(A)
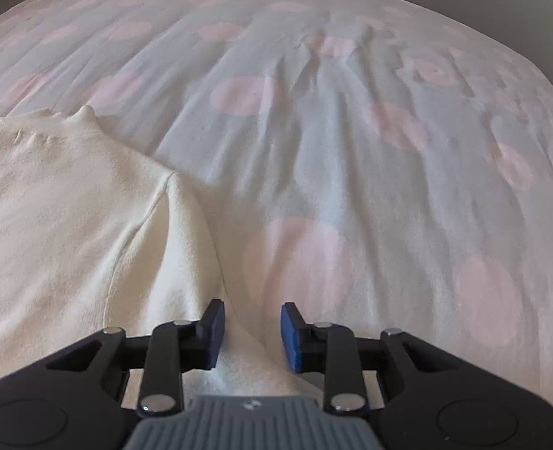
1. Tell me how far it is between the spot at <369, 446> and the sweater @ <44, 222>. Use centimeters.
They're about 23.7 cm apart.
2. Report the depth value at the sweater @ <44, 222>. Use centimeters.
Looks like 18.9 cm.
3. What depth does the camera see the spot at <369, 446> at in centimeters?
Its depth is about 4.4 cm.
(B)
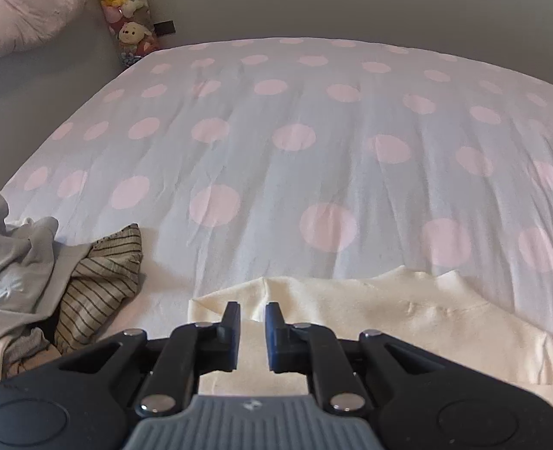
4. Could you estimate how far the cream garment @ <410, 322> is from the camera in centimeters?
28.6 cm, roughly.
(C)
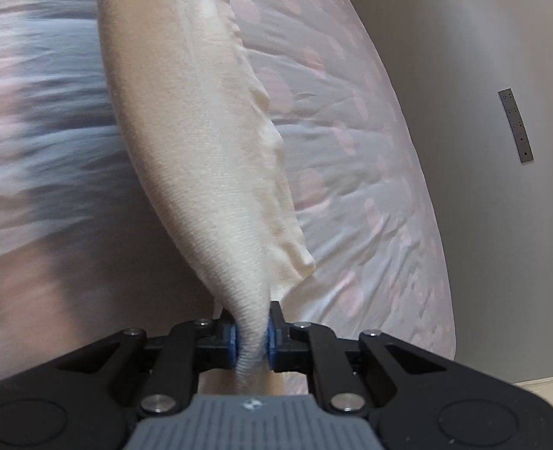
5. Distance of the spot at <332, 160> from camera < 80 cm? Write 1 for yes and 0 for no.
1
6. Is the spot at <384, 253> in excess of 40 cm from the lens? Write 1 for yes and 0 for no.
1
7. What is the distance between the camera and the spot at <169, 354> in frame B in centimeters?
Looks like 7.5 cm.
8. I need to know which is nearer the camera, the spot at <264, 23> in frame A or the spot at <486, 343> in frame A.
The spot at <486, 343> in frame A is closest.
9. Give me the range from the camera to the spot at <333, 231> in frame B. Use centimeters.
The camera is 37.6 cm from the spot at <333, 231> in frame B.
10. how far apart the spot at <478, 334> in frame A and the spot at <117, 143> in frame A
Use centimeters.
roughly 30.1 cm
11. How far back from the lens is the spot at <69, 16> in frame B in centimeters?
The depth is 106.3 cm.
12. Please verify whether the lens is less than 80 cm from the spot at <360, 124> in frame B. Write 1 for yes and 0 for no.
1
